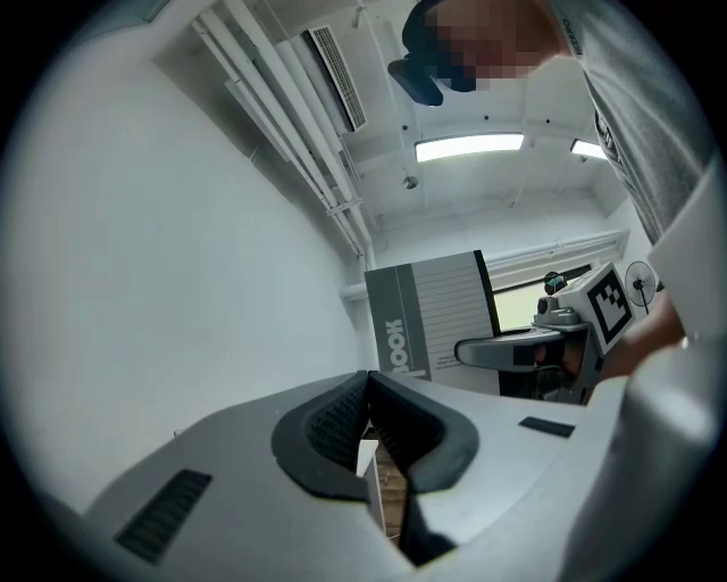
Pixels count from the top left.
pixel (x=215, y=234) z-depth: 63 cm
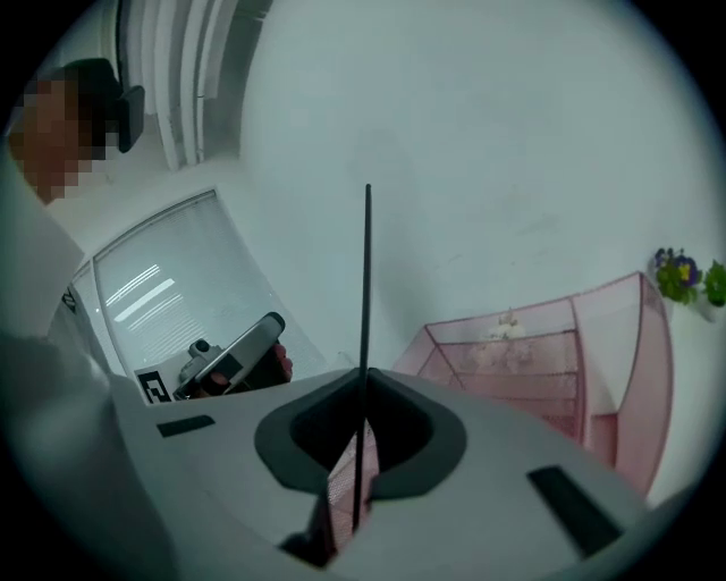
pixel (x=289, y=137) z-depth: 50 cm
